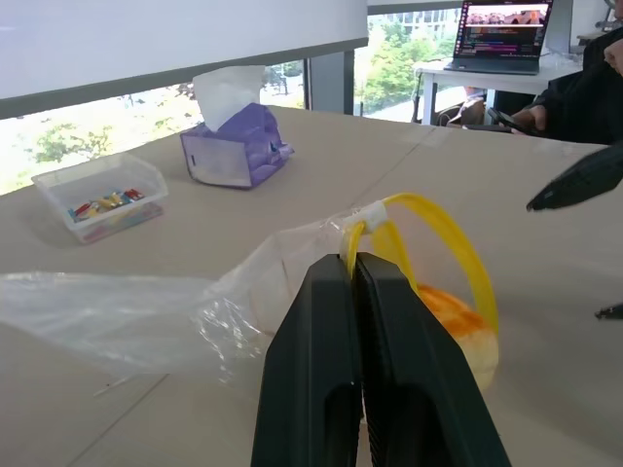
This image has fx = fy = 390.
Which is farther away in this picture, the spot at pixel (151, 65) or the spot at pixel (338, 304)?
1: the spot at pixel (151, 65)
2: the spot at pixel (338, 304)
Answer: 1
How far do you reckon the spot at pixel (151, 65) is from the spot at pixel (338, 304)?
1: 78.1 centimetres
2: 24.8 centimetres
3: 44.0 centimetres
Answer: 1
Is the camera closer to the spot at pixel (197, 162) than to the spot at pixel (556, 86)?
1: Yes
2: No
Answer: 1
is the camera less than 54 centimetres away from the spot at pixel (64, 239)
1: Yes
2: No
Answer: 1
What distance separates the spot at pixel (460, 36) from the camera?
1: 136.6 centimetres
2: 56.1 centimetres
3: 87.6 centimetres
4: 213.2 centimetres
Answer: 1
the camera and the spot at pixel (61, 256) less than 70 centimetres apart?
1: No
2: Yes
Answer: 2
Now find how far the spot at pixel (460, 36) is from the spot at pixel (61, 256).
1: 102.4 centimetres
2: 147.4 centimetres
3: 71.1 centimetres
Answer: 2
